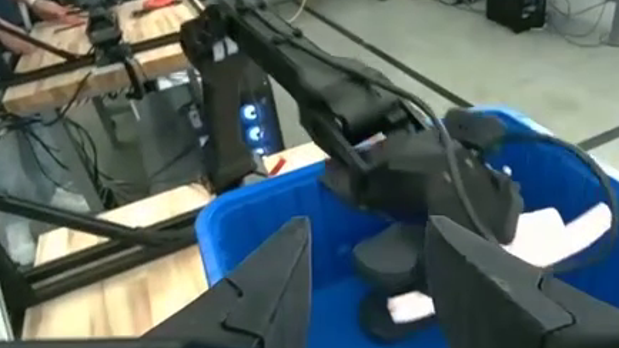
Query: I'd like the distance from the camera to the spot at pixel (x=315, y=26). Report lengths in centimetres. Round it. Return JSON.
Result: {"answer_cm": 489}
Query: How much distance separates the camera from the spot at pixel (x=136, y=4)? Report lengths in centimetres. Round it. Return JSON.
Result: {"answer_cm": 259}
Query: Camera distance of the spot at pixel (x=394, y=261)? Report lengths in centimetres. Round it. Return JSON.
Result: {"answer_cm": 57}
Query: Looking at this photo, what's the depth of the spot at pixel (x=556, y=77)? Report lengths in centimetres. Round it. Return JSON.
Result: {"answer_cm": 310}
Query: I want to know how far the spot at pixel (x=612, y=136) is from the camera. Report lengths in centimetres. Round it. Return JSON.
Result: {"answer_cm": 245}
